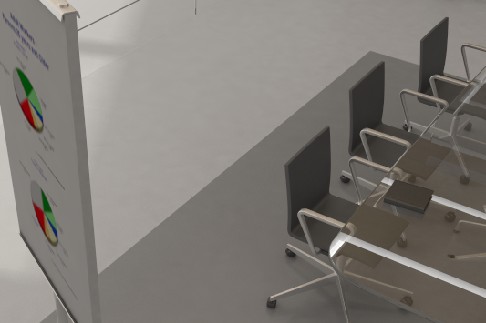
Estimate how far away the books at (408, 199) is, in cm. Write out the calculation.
Endpoints: (387, 190), (429, 203)
Actual size ≈ 19.4 cm
Size in the image = √((429 − 387)² + (203 − 190)²) = 44 px
Focal length ≈ 810 px
Distance from the camera = focal length × actual size ÷ size in the image = 810 × 19.4 ÷ 44 = 357.1 cm
